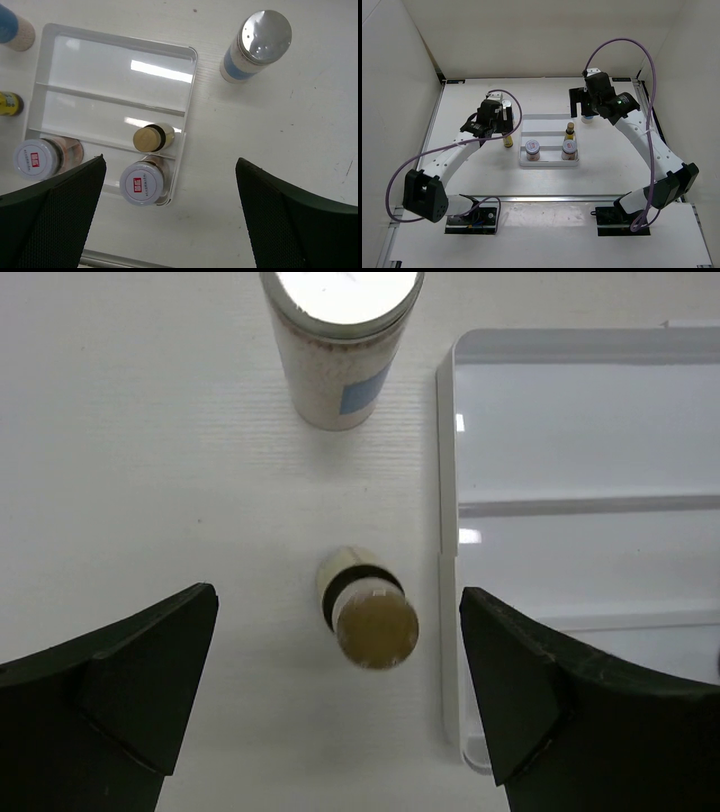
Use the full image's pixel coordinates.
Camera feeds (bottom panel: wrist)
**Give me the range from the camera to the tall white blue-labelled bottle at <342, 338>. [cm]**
Around 15.3cm.

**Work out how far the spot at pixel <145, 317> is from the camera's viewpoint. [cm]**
I'd estimate 28.0cm.

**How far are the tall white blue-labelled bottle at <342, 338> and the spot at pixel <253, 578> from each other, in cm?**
That's roughly 17.6cm.

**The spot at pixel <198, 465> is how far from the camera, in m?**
I'd estimate 0.285m.

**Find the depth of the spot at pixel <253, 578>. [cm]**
Around 28.9cm.

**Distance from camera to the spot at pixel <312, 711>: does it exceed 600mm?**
no

